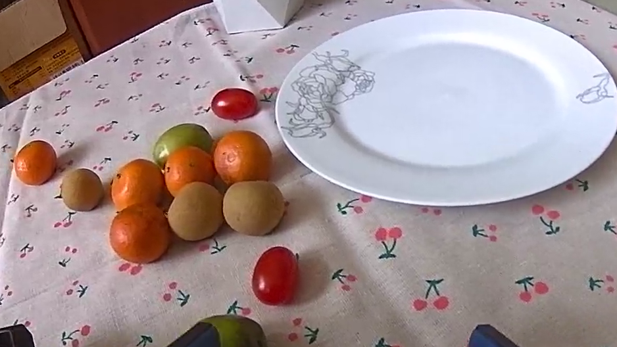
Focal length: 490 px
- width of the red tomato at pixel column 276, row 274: 1.9 centimetres
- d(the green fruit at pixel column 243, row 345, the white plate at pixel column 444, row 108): 18.0 centimetres
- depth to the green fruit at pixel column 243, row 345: 17.1 centimetres
